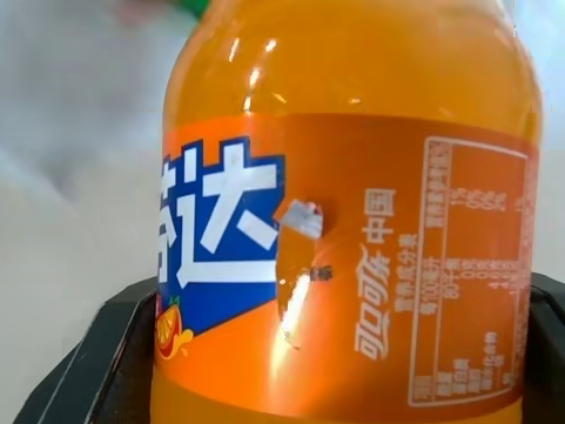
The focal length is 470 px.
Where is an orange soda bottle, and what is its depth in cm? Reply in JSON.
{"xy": [347, 197], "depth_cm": 5.6}
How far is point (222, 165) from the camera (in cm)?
6.2
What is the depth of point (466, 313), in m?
0.06
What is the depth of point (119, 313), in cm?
7.3
